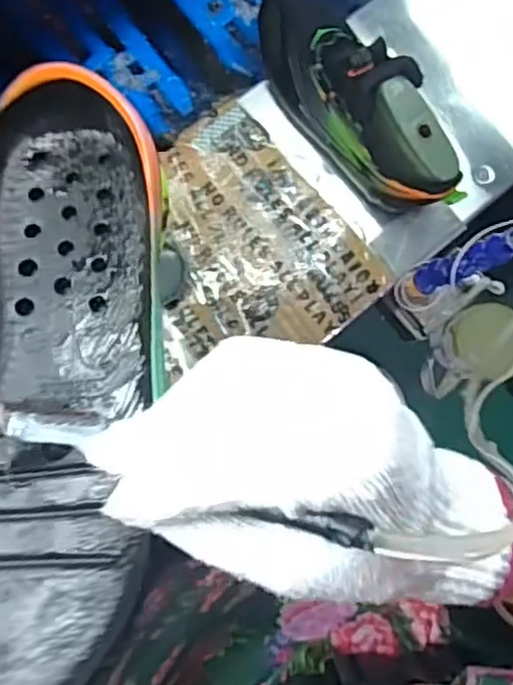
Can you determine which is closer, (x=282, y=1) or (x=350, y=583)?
(x=350, y=583)

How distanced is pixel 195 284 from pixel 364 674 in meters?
0.37

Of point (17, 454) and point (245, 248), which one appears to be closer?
point (17, 454)

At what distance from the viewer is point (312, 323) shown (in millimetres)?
654

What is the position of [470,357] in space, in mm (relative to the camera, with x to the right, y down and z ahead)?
(215, 8, 691)

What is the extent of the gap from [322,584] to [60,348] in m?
0.15

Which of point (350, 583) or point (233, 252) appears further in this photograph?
point (233, 252)

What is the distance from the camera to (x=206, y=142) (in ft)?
2.14

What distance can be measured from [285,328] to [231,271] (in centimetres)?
7.4

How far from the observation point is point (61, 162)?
33.8 cm

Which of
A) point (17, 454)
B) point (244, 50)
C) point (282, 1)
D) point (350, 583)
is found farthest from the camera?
point (244, 50)

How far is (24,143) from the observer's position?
0.33 m

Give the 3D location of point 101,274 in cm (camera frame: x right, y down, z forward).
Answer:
(-7.0, -3.5, 32.9)

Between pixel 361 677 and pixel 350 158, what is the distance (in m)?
0.41

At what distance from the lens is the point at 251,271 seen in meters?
0.66

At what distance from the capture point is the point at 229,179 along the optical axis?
0.66 metres

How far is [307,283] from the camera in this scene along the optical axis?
0.65 metres

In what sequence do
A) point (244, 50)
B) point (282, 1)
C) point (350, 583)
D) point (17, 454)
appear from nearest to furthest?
point (350, 583) < point (17, 454) < point (282, 1) < point (244, 50)

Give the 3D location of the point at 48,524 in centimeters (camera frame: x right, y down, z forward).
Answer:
(-8.5, 7.1, 31.6)

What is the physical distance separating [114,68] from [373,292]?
1.131ft

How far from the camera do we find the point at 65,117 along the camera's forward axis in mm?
336

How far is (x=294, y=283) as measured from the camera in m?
0.66
